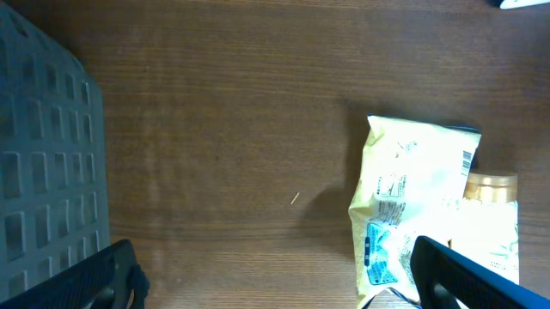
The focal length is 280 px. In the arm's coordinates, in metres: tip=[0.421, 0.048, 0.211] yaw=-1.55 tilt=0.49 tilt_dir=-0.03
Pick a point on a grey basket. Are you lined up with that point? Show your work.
Grey basket: pixel (54, 220)
Spot straight below the gripper: (270, 190)
Offset right in the image ≈ -0.169 m
Offset up in the image ≈ -0.014 m
Image right, in the arm's axes = (cos(yaw), sin(yaw)) = (cos(-1.55), sin(-1.55)) = (0.021, -1.000)
Image up, in the arm's axes = (-sin(yaw), cos(yaw)) = (1.000, 0.021)
Move = offset right * image right + offset up * image up = -0.169 * (0.021, -1.000) + (-0.014) * (1.000, 0.021) = (-0.018, 0.169) m
Target = tip + move = (0.421, 0.048) + (-0.018, 0.169) = (0.403, 0.217) m
Length of the move = sqrt((-0.018)^2 + 0.169^2) = 0.170 m
Lined up (within 0.02 m)? 0.170 >= 0.02, so no
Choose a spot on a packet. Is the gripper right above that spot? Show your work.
Packet: pixel (417, 153)
Spot straight below the gripper: (270, 190)
Offset right in the image ≈ 0.153 m
Offset up in the image ≈ 0.043 m
Image right, in the arm's axes = (cos(yaw), sin(yaw)) = (cos(-1.55), sin(-1.55)) = (0.021, -1.000)
Image up, in the arm's axes = (-sin(yaw), cos(yaw)) = (1.000, 0.021)
Move = offset right * image right + offset up * image up = 0.153 * (0.021, -1.000) + 0.043 * (1.000, 0.021) = (0.046, -0.152) m
Target = tip + move = (0.421, 0.048) + (0.046, -0.152) = (0.467, -0.104) m
Length of the move = sqrt(0.046^2 + (-0.152)^2) = 0.159 m
Lined up (within 0.02 m)? 0.159 >= 0.02, so no
